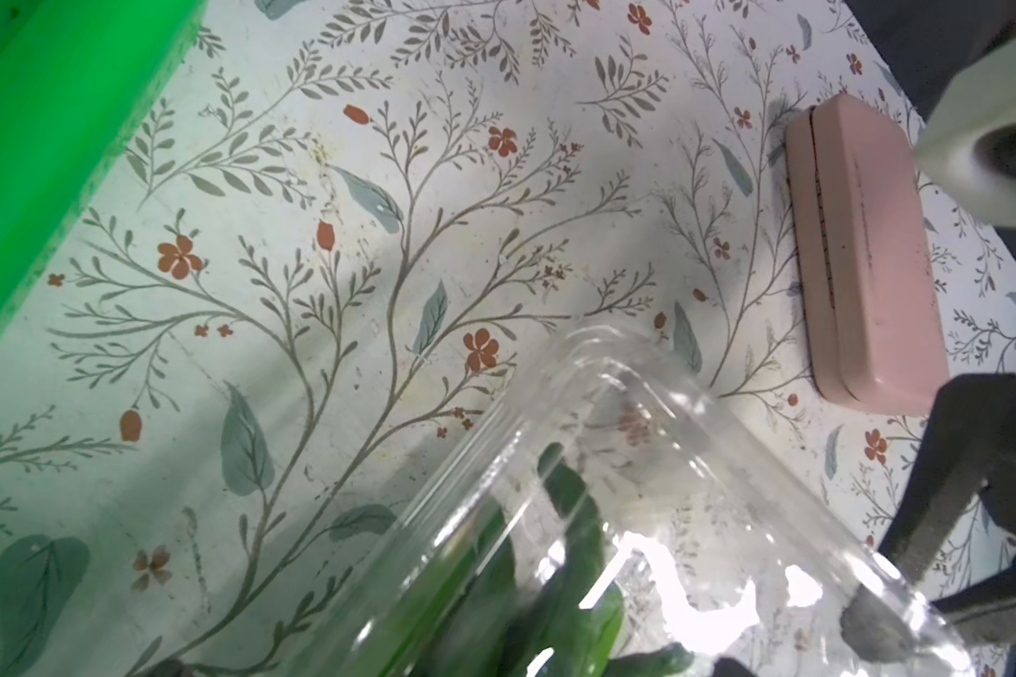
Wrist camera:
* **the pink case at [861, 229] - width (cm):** 7.0
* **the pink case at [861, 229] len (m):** 0.164
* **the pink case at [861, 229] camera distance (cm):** 26.6
